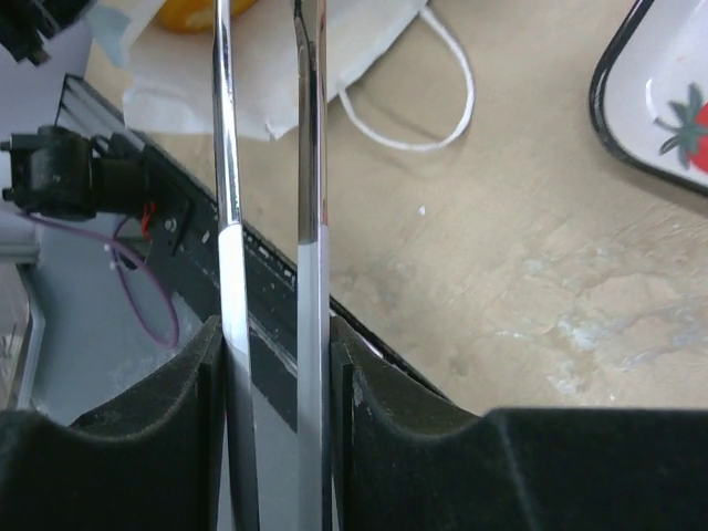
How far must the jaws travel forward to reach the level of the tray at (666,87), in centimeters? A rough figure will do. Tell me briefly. Estimated 13 cm.
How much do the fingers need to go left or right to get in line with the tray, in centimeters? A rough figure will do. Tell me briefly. 19 cm to the right, more or less.
